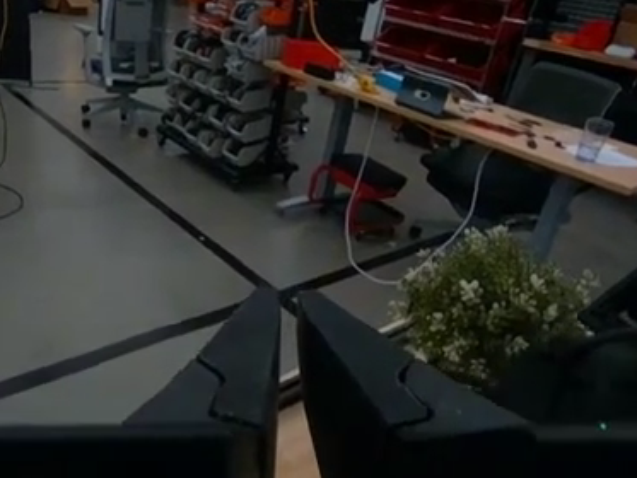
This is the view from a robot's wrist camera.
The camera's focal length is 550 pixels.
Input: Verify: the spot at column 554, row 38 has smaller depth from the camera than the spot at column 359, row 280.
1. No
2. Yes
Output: 1
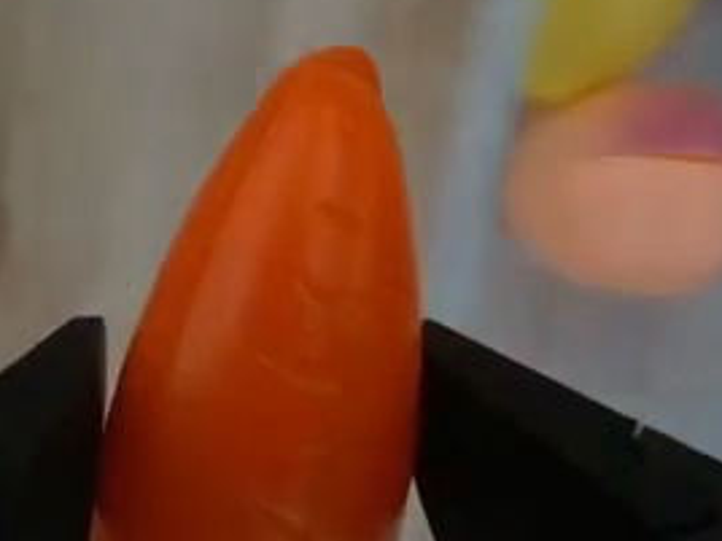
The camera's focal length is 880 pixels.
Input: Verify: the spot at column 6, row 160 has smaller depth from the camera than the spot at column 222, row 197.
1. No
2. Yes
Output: 1
